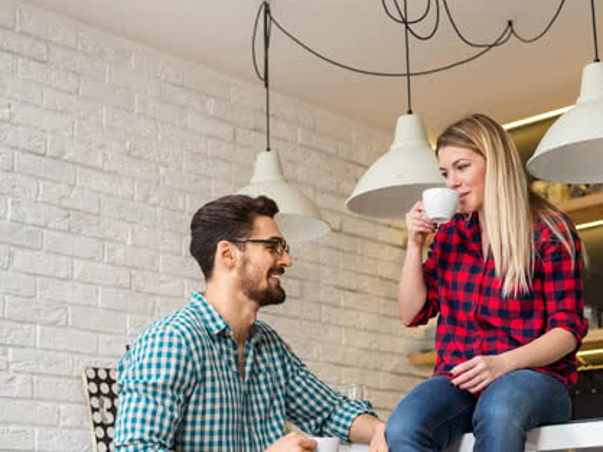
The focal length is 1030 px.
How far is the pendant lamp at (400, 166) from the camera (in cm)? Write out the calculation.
Opposite edges: (419, 116), (357, 214)
Physical size ≈ 30.3 cm
Apparent size = √((419 − 357)² + (214 − 116)²) = 116 px
Distance from the camera = focal length × physical size / apparent size = 1030 × 30.3 / 116 = 269.0 cm
